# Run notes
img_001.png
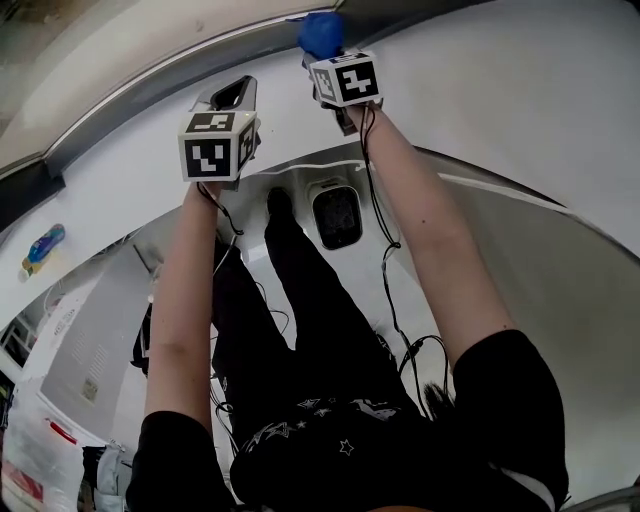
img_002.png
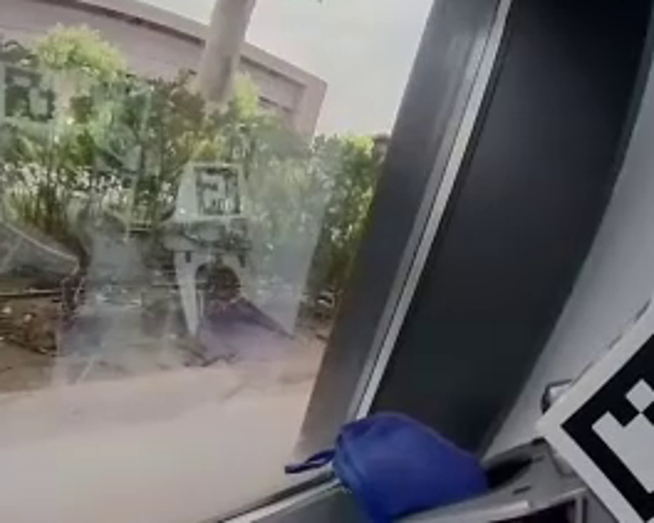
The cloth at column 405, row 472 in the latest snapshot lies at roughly 19.6 centimeters from the camera.
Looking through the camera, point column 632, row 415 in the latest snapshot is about 10.0 centimeters away.
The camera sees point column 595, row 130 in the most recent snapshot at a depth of 27.2 centimeters.
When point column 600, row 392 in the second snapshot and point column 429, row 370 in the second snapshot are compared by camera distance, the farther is point column 429, row 370 in the second snapshot.
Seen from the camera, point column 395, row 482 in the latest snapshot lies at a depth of 19.5 centimeters.
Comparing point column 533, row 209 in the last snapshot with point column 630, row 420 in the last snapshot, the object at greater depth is point column 533, row 209 in the last snapshot.
